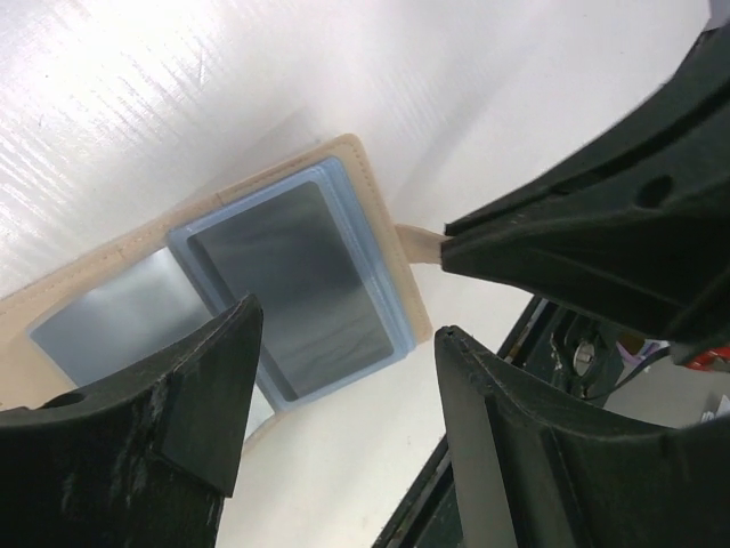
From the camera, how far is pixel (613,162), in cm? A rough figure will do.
12 centimeters
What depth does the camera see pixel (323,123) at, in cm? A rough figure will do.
20 centimeters
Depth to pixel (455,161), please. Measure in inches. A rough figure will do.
10 inches
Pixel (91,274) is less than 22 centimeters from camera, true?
Yes
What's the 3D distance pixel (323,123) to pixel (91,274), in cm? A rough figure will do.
11 centimeters
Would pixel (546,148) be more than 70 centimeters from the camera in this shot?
No
